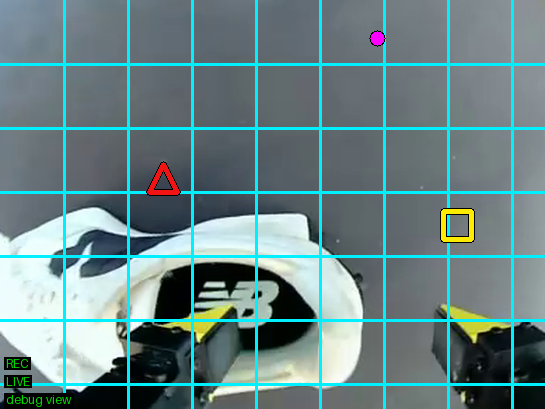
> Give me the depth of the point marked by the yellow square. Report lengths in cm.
approx. 22.1 centimeters
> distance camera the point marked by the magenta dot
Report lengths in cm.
approx. 21.5 centimeters
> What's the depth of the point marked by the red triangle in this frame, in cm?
approx. 20.5 centimeters
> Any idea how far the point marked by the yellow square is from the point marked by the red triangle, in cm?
approx. 24.3 centimeters
